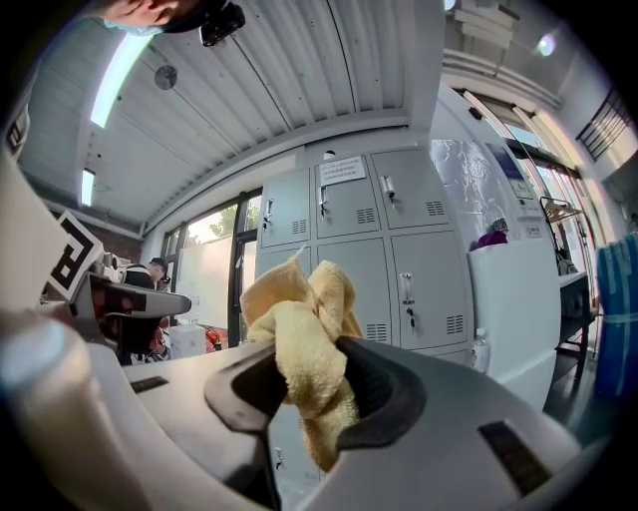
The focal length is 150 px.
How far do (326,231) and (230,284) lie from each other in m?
1.429

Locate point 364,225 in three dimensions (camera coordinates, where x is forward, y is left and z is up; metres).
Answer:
(0.576, -0.182, 0.136)

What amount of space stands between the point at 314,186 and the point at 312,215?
0.163 m

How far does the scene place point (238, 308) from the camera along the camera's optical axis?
153.0 centimetres

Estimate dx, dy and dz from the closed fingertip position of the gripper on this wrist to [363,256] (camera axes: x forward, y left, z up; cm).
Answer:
(44.4, -17.5, 6.2)

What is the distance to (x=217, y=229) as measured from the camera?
195.2 cm

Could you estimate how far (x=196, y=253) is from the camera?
201.1 cm

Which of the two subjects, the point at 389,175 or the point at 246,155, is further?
the point at 246,155

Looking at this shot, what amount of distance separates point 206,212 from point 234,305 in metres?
1.695

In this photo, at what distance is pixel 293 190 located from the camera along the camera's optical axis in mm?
725

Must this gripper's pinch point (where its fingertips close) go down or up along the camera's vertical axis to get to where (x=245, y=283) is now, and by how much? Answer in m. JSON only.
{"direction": "down", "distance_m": 0.222}

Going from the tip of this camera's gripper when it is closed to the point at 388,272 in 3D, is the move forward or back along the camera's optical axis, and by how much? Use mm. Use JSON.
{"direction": "forward", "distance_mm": 404}

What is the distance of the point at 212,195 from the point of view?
70.82 inches

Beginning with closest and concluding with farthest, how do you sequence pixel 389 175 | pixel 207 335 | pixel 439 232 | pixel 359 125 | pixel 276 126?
pixel 439 232 < pixel 389 175 < pixel 359 125 < pixel 276 126 < pixel 207 335

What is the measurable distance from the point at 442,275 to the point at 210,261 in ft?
7.874

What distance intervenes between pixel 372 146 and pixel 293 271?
161.3 cm

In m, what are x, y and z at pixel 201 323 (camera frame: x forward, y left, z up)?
(1.706, 1.636, -0.905)

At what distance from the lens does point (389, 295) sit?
0.494 meters

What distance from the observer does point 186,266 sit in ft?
6.693

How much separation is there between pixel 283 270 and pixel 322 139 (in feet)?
5.982

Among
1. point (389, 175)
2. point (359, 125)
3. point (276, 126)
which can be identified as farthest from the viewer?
point (276, 126)

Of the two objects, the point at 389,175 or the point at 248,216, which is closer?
the point at 389,175

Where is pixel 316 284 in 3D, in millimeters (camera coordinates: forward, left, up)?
(105, 1, -18)

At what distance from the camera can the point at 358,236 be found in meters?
0.574

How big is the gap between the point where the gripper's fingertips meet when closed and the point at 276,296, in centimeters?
3.5

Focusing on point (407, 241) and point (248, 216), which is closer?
point (407, 241)

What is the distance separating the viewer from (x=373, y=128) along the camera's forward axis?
1.220 m
